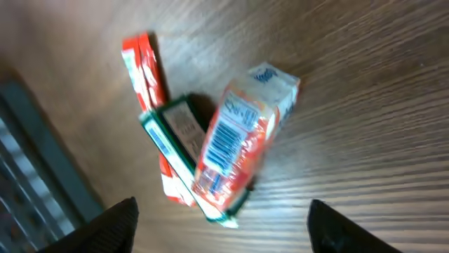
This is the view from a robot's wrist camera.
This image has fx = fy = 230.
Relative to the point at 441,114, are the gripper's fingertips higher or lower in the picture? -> lower
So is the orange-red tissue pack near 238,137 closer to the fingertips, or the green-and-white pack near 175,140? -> the orange-red tissue pack
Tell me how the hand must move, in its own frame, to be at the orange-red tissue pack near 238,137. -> right: 0.8 cm, then up: 2.3 cm, then forward: 2.1 cm
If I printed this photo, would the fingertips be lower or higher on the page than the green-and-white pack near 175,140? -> lower
